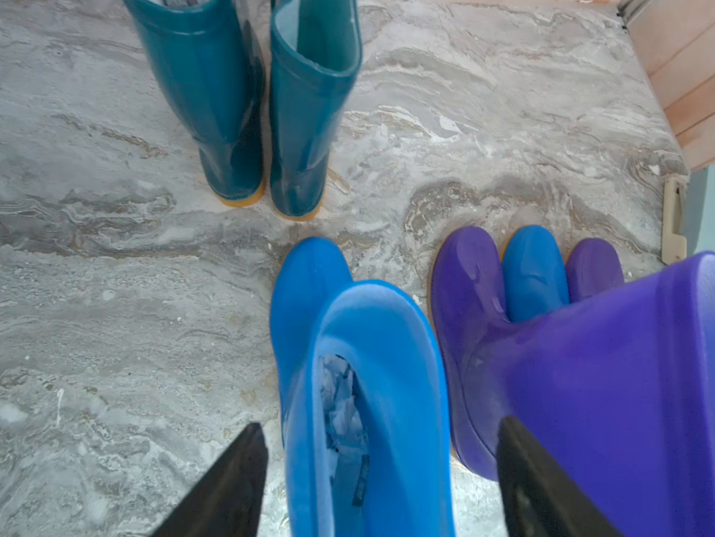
> Is the outermost teal boot at x=323, y=7 inside 0.4 m of the manipulator's finger tips? (yes/no)
yes
